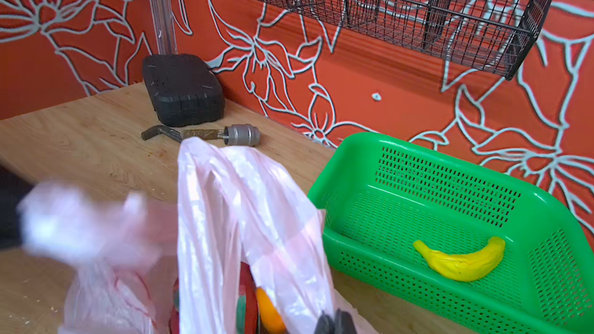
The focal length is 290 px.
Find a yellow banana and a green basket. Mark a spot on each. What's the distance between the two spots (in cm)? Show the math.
Yellow banana: at (468, 266), depth ≈ 42.0 cm
Green basket: at (398, 193), depth ≈ 56.0 cm
Gap across the image ≈ 10.8 cm
Depth gap = 56.0 - 42.0 = 14.0 cm
Distance = √(gap across the image² + depth gap²) = √(10.8² + 14.0²) = 17.7 cm
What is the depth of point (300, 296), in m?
0.096
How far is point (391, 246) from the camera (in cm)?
46.4
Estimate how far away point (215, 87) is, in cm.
66.4
